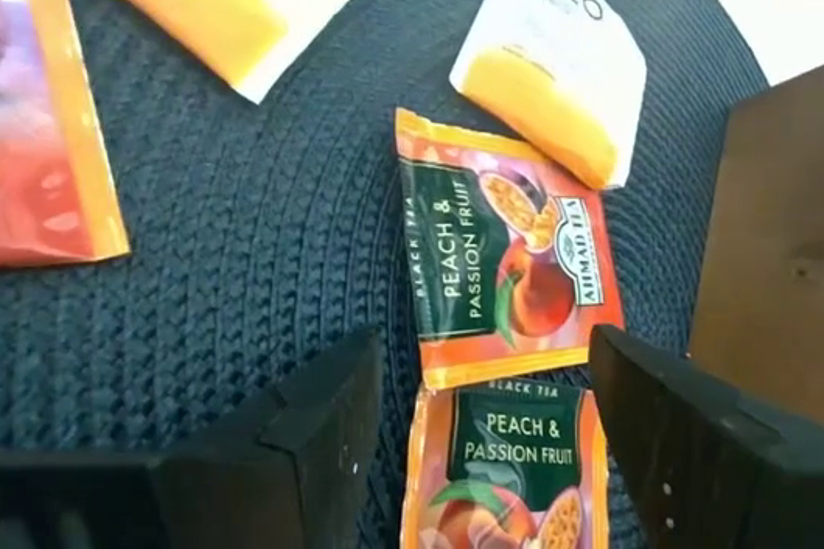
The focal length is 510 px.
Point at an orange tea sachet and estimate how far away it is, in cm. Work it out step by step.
Position in the image: (509, 246)
Edges: (495, 136), (526, 372)
Size in the image = sqrt((526 - 495)^2 + (372 - 136)^2) = 238 px
Actual size ≈ 6.3 cm
Distance from the camera = focal length * actual size / size in the image = 510 * 6.3 / 238 = 13.5 cm
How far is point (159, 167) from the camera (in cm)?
9.2
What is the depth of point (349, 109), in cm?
11.7
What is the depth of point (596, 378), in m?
0.098
